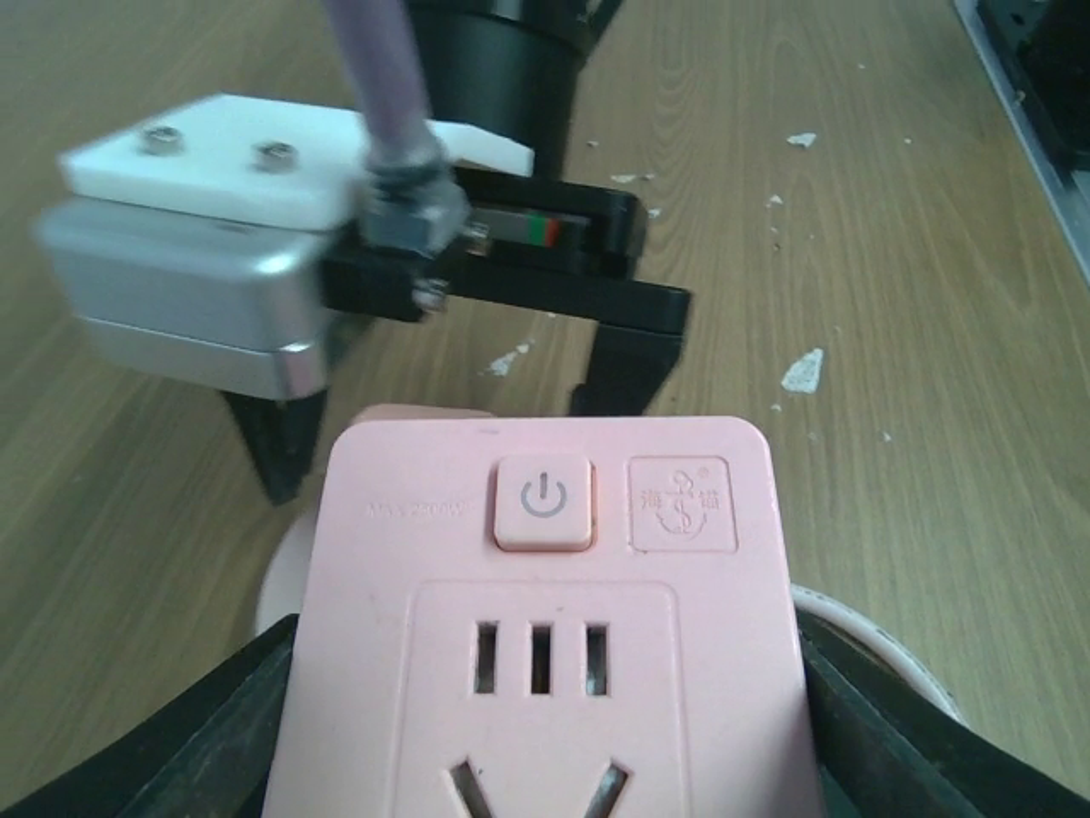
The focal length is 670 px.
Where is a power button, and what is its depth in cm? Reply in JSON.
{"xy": [542, 489], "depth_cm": 8.3}
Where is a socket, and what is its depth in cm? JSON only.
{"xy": [479, 680], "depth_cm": 7.6}
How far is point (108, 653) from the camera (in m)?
0.21
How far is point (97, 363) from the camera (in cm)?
28.4
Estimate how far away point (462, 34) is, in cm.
14.8
